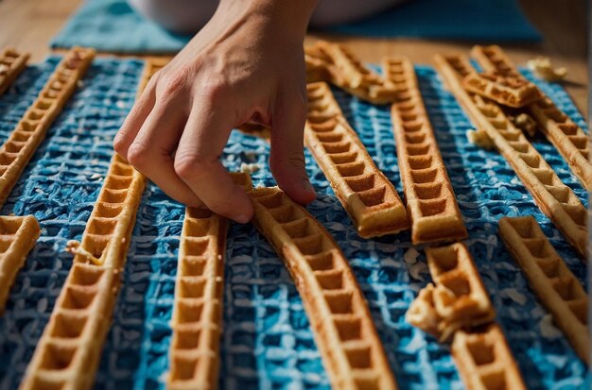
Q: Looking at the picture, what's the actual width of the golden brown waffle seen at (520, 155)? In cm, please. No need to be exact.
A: 2 centimeters
